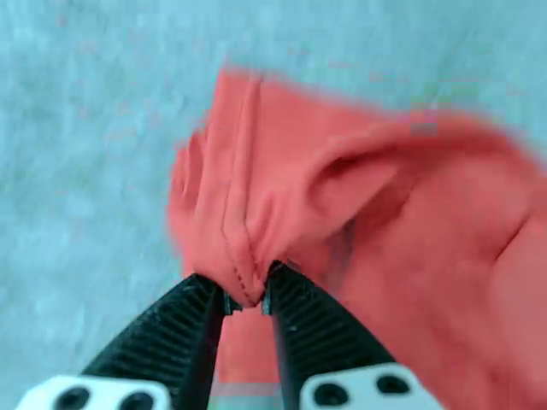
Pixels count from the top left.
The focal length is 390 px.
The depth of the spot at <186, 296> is 11cm.
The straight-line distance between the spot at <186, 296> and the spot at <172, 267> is 8cm.
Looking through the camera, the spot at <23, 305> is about 18cm away.
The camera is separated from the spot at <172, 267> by 18cm.
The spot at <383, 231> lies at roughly 18cm from the camera.
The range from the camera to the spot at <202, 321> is 10cm.
